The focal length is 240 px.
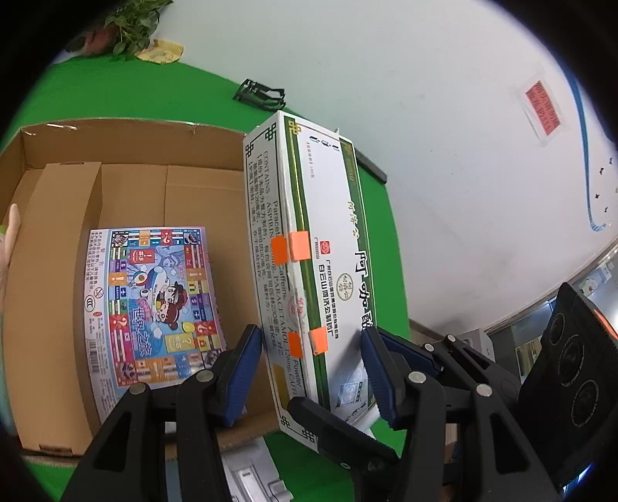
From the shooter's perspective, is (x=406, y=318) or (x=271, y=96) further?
(x=271, y=96)

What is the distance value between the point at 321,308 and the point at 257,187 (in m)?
0.068

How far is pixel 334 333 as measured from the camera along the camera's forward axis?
11.2 centimetres

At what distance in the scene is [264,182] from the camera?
11.0 cm

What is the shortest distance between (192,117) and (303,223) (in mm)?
465

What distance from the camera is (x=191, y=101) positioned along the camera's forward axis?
40.8cm

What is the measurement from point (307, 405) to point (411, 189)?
916 mm

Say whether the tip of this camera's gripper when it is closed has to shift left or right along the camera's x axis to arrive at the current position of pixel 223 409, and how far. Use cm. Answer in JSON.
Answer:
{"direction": "left", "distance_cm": 2.7}

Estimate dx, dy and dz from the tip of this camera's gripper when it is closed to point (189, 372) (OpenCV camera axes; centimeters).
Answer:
(-9.2, 4.6, 2.2)

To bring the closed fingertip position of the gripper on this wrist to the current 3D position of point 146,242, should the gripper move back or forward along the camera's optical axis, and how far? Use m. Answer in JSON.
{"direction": "forward", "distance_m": 0.048}

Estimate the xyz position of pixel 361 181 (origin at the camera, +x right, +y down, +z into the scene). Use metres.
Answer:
(0.145, -0.237, 0.620)

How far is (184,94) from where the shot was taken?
1.343 feet

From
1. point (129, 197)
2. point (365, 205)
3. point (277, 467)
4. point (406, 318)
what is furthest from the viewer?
point (365, 205)

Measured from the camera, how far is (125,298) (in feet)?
0.483

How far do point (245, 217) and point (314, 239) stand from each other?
21.8 cm

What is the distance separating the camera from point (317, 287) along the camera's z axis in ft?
0.357

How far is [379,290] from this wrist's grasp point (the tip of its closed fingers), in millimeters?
307

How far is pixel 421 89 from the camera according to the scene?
1.749ft

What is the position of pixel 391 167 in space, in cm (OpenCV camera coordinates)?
(30.1, -36.2, 78.1)

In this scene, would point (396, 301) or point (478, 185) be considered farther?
point (478, 185)

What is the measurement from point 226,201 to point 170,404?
28.1cm

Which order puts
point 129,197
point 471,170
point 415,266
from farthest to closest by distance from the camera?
point 415,266 → point 471,170 → point 129,197

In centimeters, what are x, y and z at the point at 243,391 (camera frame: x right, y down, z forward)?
(-2.6, 4.9, 8.1)

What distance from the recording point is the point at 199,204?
0.896ft

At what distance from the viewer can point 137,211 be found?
0.723 feet

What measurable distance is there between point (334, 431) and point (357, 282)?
7.7 cm

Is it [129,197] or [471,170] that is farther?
[471,170]
